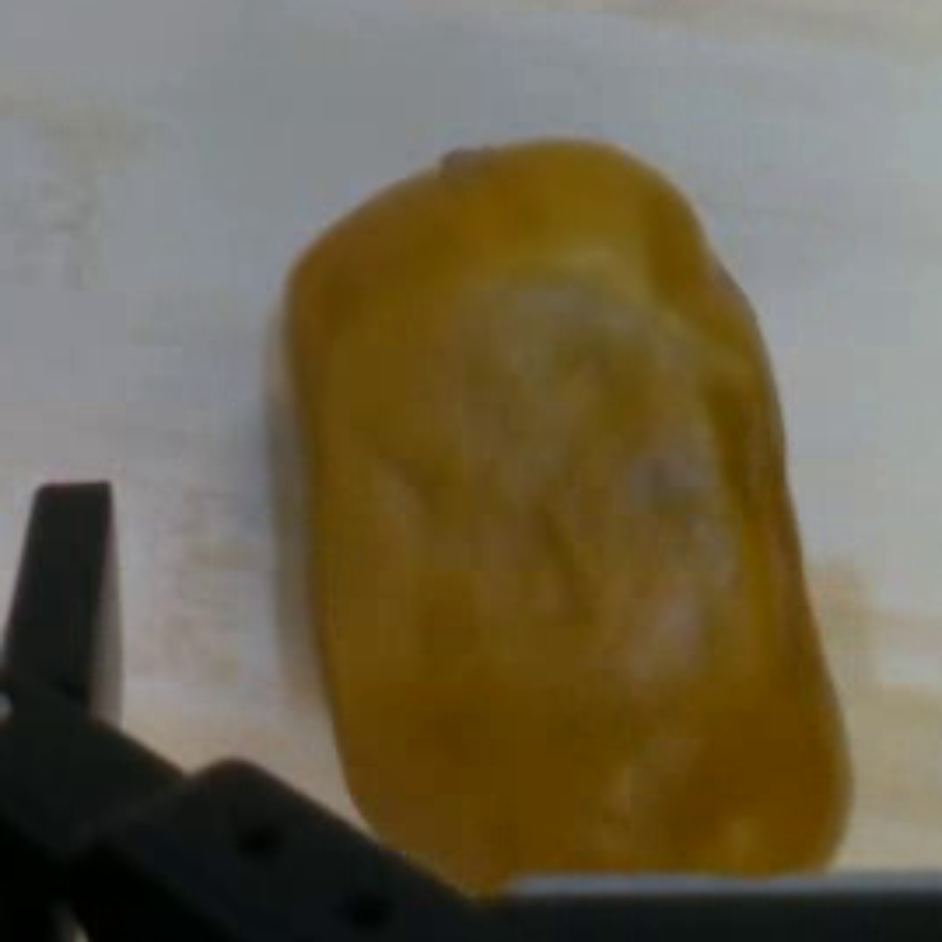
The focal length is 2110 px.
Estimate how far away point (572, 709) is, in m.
0.215
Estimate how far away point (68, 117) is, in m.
0.284
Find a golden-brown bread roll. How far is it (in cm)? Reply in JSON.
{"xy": [565, 516], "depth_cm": 21.9}
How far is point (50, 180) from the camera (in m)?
0.283
